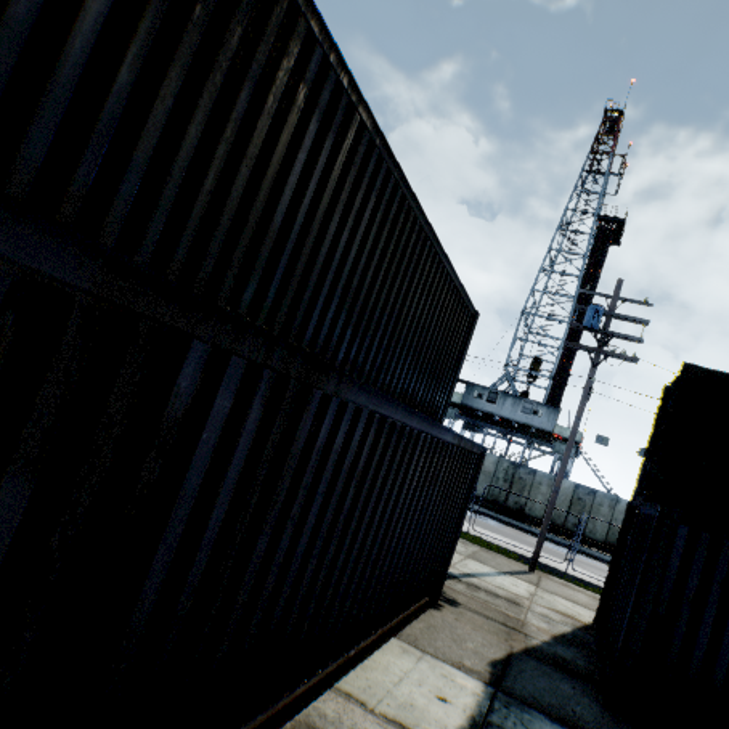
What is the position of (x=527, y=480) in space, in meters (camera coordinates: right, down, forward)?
(10.40, 7.40, 31.56)

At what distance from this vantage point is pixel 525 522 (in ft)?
102

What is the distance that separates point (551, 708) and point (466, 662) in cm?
122

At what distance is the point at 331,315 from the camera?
631 centimetres

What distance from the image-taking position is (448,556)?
30.5ft

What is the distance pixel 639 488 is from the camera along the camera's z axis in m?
11.2

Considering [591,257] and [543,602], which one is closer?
[543,602]

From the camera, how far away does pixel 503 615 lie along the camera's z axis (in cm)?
986

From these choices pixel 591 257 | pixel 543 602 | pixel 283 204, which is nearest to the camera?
pixel 283 204

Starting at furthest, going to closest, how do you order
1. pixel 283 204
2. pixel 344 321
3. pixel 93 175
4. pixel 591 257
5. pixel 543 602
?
pixel 591 257, pixel 543 602, pixel 344 321, pixel 283 204, pixel 93 175

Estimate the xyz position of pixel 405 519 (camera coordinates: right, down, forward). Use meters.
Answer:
(0.53, 1.94, 6.31)

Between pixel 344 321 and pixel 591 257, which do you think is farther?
pixel 591 257

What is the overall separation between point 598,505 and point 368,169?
96.6 feet

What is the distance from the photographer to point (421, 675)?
622 centimetres

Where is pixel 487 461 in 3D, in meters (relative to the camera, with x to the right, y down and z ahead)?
(8.11, 6.38, 32.77)

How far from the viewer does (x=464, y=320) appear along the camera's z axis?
1142cm

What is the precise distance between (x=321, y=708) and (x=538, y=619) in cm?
723

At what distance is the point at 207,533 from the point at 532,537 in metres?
27.4

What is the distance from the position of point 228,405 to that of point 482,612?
876 centimetres

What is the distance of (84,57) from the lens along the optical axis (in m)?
3.15

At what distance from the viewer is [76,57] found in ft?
10.2

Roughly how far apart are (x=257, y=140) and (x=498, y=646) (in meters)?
8.02
